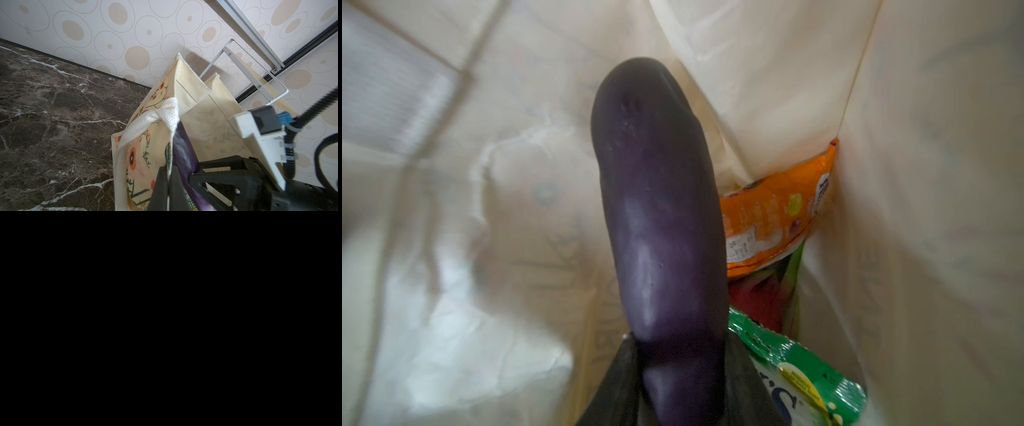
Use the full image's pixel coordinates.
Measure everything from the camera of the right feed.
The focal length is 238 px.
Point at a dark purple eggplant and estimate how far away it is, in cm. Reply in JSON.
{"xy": [658, 220], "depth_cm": 8.0}
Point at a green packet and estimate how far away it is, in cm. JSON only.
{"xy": [795, 377], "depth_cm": 14.8}
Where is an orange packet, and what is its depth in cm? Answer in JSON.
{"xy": [767, 217], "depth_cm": 17.4}
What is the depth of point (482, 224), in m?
0.105
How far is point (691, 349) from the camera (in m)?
0.080
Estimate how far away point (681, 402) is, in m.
0.078
